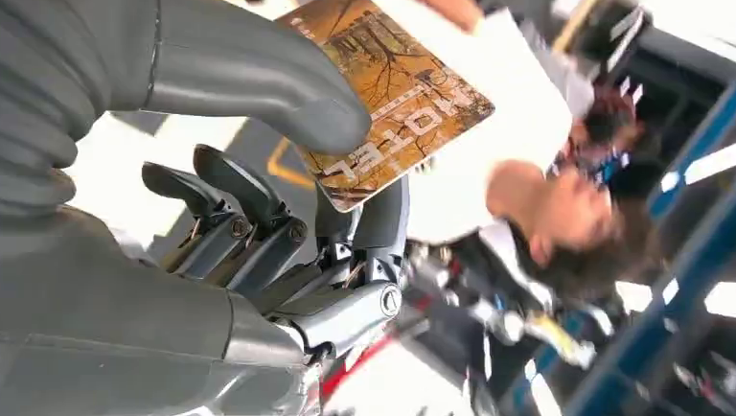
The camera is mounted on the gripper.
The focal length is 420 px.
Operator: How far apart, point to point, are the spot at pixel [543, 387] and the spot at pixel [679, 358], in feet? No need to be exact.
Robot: 3 feet
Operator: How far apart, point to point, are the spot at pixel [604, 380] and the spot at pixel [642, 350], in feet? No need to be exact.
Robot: 1 foot
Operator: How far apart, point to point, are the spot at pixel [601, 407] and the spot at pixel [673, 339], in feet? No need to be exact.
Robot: 2 feet
